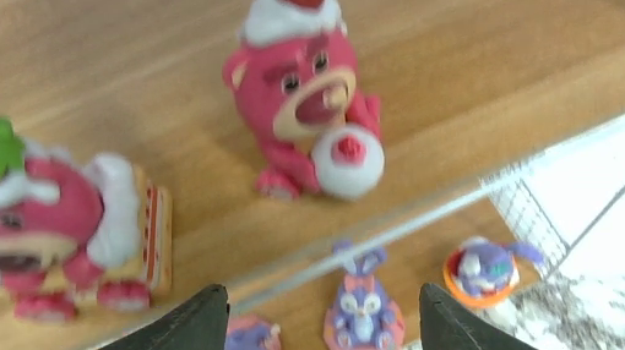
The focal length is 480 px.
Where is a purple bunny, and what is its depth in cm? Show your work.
Location: (364, 316)
Edges: (336, 299), (389, 299)
Span in pixels = 389 - 336 = 53 px
Real span ≈ 3.9 cm
Distance = focal length · real span / span in pixels = 480 · 3.9 / 53 = 35.3 cm
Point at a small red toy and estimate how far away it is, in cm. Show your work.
Location: (291, 76)
Edges: (237, 106), (355, 70)
Span in pixels = √((355 - 237)² + (106 - 70)²) = 123 px
Real span ≈ 3.4 cm
Distance = focal length · real span / span in pixels = 480 · 3.4 / 123 = 13.3 cm
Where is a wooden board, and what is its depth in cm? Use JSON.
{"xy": [503, 45], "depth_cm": 17.8}
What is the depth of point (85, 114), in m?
0.191
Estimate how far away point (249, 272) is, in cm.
15.7
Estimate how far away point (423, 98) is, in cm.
17.4
